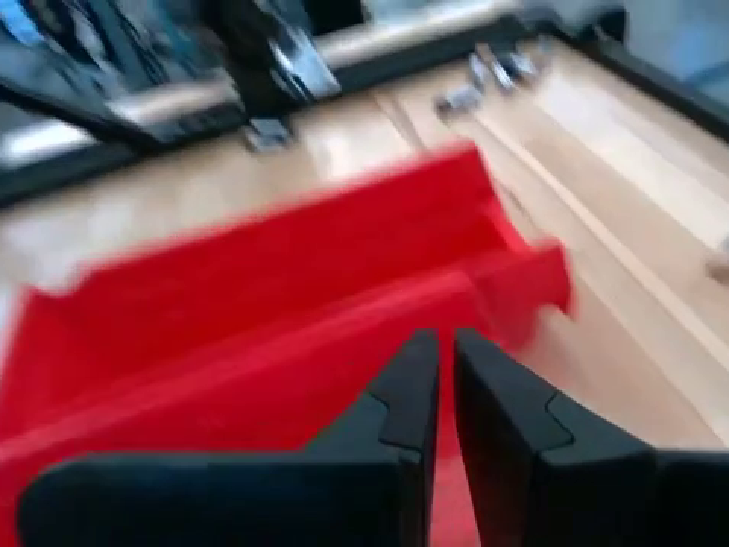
In this image, the depth of the point at 37,198 is roughly 58.7 cm.
Straight-line distance, the point at 544,511 to the point at 447,301: 17.4 cm.
From where the picture was taken, the point at 672,404 is about 26.6 cm away.
The camera sees the point at 69,135 at a depth of 66.3 cm.
When the point at 447,301 and the point at 624,242 are compared by distance to the camera, the closer is the point at 447,301.
The estimated distance from the point at 624,242 to the point at 69,135 is 66.9 cm.
The estimated depth of the point at 544,511 from the camera is 5.9 cm.
